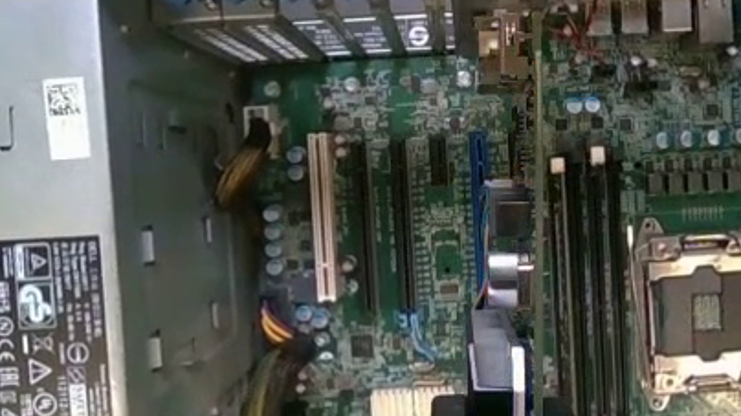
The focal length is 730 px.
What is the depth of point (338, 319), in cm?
37.9
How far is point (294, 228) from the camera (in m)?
0.375
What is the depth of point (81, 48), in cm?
23.0
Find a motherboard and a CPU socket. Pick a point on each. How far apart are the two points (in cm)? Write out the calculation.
Motherboard: pixel (708, 339), depth ≈ 37.8 cm
CPU socket: pixel (703, 288), depth ≈ 37.7 cm
Difference across the image ≈ 2.7 cm
Depth difference = 37.8 - 37.7 = 0.1 cm
Total distance = √(difference across the image² + depth difference²) = √(2.7² + 0.1²) = 2.7 cm
